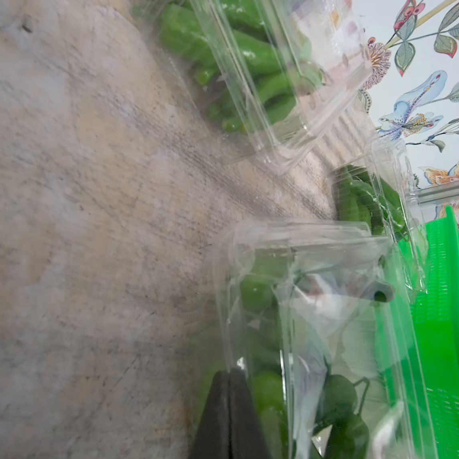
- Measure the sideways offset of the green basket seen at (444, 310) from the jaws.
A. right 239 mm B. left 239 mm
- A.
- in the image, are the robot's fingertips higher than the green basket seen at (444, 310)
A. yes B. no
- B.
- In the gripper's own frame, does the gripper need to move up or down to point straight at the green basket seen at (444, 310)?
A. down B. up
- A.
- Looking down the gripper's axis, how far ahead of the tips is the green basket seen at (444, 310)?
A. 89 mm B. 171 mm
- B.
